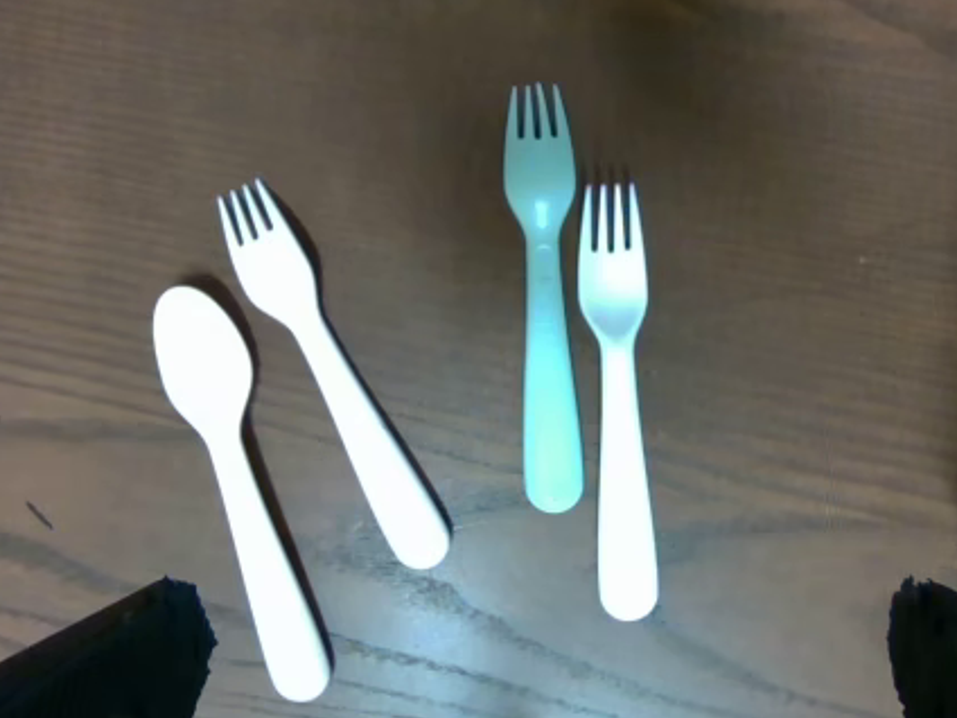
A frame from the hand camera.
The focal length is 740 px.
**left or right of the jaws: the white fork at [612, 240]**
right

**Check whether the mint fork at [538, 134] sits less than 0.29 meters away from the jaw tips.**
yes

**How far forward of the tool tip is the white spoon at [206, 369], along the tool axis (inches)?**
6.8

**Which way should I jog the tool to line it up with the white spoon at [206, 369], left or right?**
left

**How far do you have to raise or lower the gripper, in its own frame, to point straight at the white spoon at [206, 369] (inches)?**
down by 1.9

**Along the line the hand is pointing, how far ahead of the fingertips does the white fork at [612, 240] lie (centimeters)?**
19.6

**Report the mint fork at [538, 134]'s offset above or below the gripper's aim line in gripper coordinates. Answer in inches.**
up by 1.1

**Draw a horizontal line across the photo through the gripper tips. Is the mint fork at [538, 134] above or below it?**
above

